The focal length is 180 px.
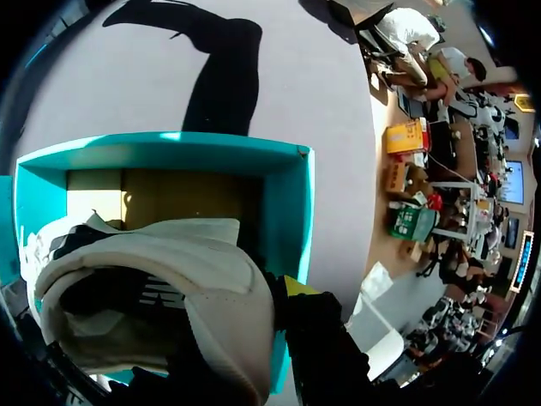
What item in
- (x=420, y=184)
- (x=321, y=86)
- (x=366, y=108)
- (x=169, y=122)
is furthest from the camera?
(x=420, y=184)

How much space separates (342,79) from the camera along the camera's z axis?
296 millimetres

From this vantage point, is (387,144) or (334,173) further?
(387,144)

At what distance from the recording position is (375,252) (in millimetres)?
1352

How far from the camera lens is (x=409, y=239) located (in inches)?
42.28

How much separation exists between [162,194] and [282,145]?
0.616 ft

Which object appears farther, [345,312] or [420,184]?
[420,184]

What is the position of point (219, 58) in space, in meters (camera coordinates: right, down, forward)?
(-0.087, -0.248, 0.229)

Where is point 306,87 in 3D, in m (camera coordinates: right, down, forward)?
(0.065, -0.207, 0.275)

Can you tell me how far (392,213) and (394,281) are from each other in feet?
2.740

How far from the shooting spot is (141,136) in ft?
0.314

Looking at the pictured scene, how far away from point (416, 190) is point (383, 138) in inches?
20.76

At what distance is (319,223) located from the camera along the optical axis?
29.4 centimetres

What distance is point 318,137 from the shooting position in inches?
11.25

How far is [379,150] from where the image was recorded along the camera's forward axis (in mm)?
1273

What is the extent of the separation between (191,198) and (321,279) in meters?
0.259

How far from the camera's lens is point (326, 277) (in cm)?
30.7

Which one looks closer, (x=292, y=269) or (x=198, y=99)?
(x=292, y=269)

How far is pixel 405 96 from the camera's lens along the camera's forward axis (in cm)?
138.6

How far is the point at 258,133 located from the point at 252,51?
17.1 cm

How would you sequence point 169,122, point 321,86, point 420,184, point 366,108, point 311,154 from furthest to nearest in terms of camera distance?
point 420,184 > point 366,108 > point 321,86 > point 169,122 > point 311,154

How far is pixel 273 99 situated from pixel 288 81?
5.3cm

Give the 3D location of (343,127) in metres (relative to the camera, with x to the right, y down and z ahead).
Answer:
(0.136, -0.141, 0.299)
